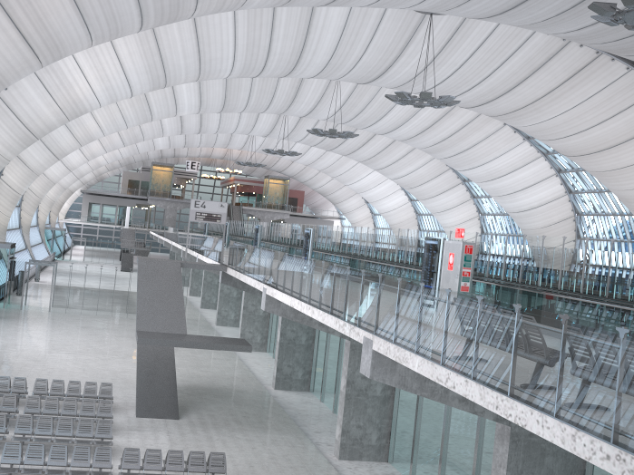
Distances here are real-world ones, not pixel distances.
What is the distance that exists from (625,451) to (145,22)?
2663 centimetres

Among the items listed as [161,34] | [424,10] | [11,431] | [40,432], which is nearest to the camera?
[40,432]

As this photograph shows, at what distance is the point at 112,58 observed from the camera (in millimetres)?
42904

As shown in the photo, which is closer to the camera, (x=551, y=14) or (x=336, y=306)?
(x=336, y=306)

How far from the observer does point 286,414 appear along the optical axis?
96.1 ft

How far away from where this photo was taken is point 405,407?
24001 millimetres

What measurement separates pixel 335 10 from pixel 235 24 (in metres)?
5.46

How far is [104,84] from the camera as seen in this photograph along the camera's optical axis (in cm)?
4477

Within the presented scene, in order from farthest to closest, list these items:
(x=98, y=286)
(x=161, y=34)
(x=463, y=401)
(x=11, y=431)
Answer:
(x=98, y=286)
(x=161, y=34)
(x=11, y=431)
(x=463, y=401)

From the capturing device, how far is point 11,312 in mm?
48235

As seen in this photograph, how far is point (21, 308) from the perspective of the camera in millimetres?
49946

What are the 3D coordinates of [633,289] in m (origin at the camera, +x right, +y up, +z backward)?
(6.64, -1.09, -17.40)

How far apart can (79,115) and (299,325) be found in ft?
72.3

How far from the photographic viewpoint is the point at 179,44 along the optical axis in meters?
43.8

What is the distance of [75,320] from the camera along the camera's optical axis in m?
47.8

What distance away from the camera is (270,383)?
116ft

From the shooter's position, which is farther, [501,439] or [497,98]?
[497,98]

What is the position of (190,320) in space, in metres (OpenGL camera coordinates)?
(-8.59, -5.61, -54.00)

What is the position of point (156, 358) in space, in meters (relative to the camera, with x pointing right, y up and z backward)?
(-6.08, -4.58, -30.18)

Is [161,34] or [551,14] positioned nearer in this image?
[551,14]

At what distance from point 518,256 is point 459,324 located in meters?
12.0

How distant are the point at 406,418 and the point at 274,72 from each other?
3084cm

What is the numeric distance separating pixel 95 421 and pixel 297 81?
4325cm
